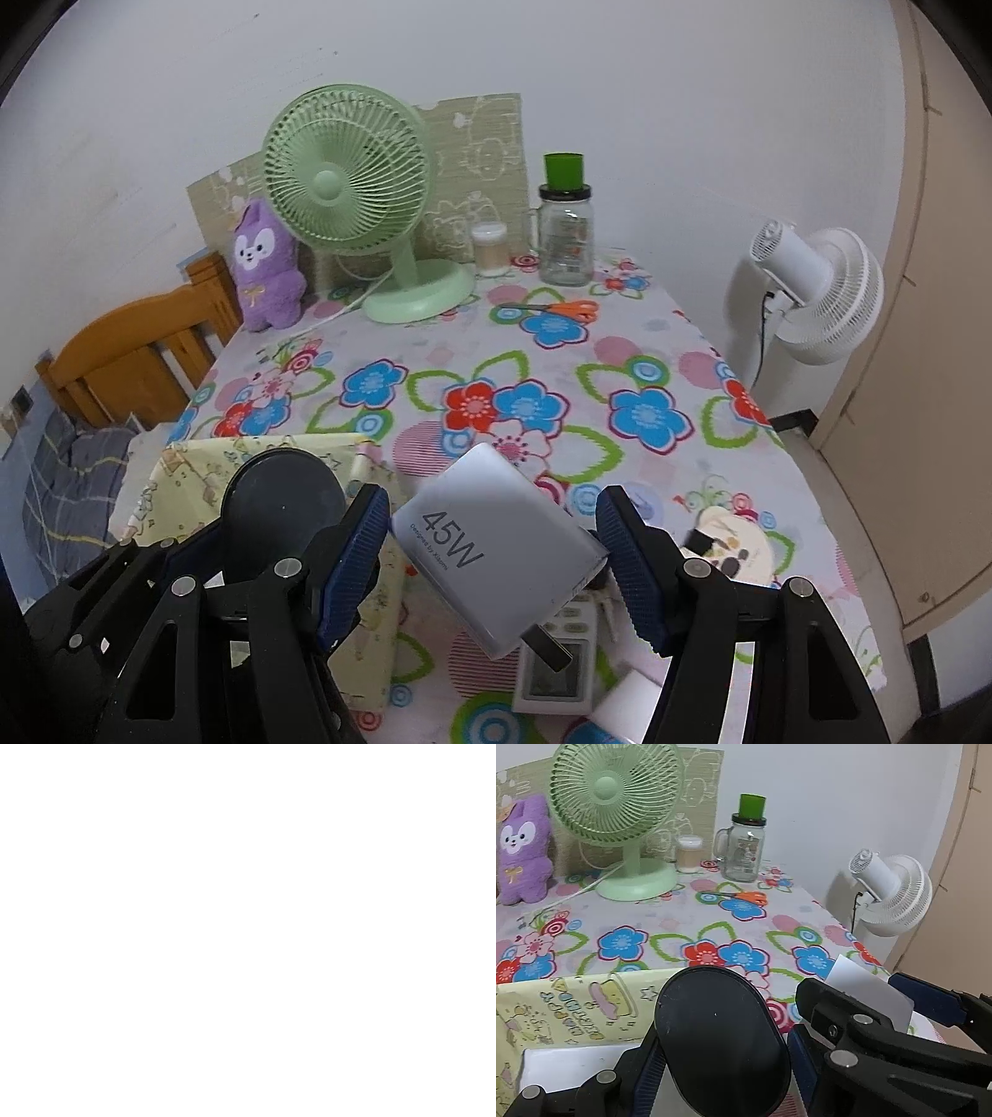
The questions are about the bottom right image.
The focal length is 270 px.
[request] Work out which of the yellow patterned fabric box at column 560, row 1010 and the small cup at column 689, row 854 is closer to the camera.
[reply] The yellow patterned fabric box
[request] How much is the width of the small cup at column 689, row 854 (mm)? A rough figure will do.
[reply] 61 mm
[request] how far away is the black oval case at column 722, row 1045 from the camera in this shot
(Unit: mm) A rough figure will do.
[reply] 103 mm
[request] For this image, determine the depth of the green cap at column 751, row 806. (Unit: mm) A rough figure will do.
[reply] 459 mm
